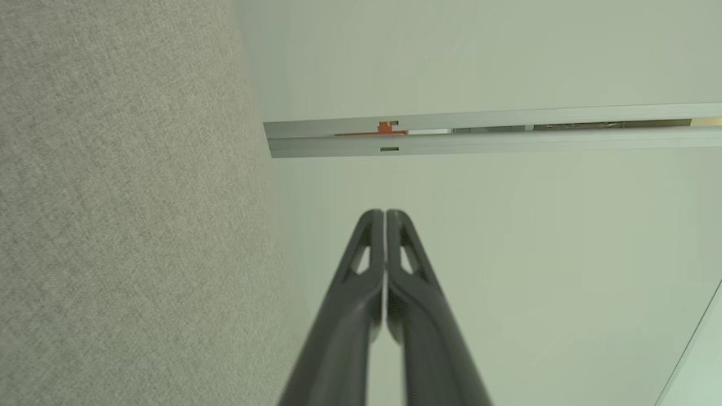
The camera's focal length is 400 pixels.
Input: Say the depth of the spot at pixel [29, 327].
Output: 15.7 centimeters
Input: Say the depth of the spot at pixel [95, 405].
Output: 18.8 centimeters
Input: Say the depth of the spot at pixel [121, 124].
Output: 20.8 centimeters
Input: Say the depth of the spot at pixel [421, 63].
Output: 67.3 centimeters
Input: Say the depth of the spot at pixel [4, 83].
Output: 14.9 centimeters
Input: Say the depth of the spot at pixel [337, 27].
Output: 65.4 centimeters
